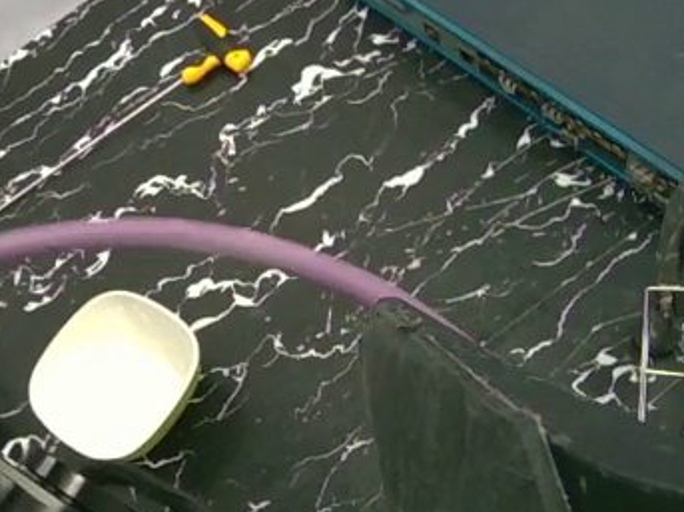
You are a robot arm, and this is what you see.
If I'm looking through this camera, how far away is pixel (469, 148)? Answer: 0.621 meters from the camera.
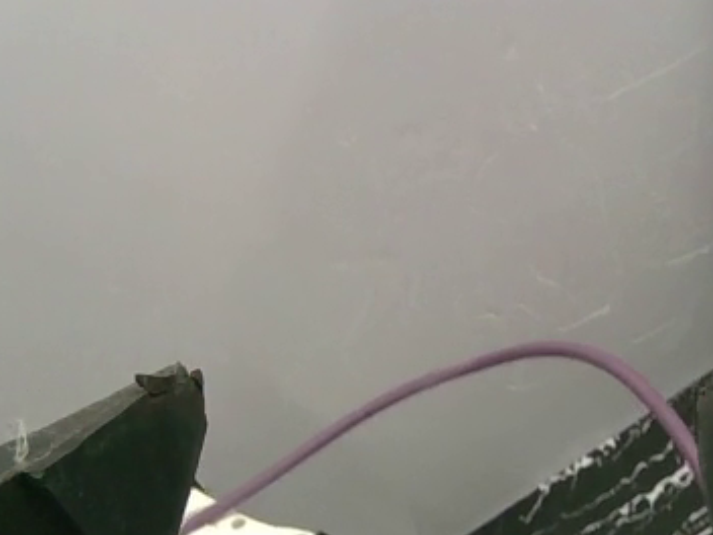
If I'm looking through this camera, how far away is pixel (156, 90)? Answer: 0.684 meters from the camera.
